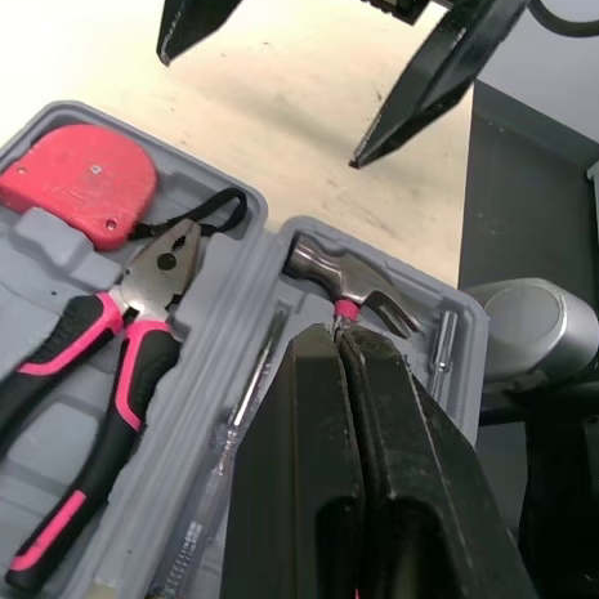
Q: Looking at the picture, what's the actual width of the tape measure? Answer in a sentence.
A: A grasp on the tape measure requires a jaw opening of about 5.7 centimetres.
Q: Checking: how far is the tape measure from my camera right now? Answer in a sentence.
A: Looking through the camera, the tape measure is about 22.0 centimetres away.
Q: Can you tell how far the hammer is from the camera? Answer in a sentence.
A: The distance between the lens and the hammer is 24.8 centimetres.
